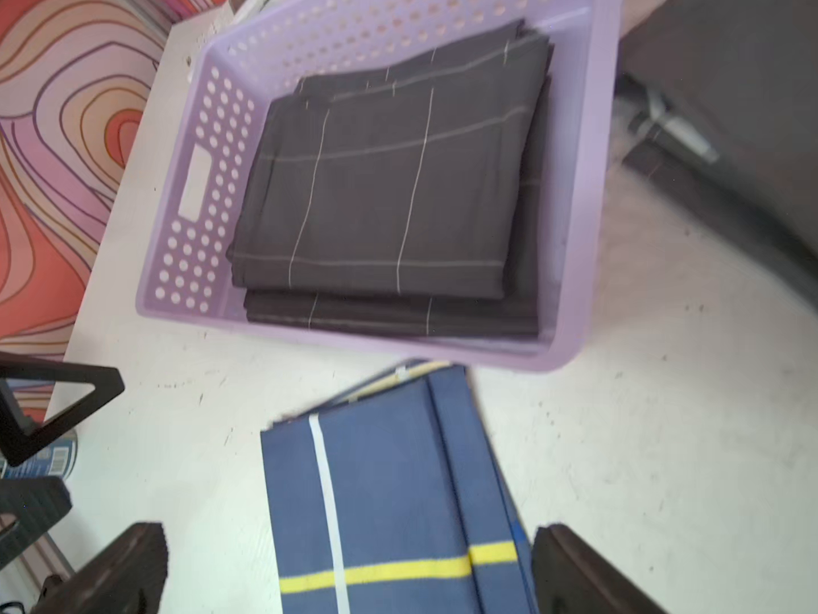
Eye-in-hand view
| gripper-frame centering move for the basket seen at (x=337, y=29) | Left: 0.020 m / up: 0.153 m |
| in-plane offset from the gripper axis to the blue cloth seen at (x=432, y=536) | Right: 0.046 m / down: 0.131 m |
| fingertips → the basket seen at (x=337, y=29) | 0.353 m |
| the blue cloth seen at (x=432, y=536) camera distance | 0.243 m |
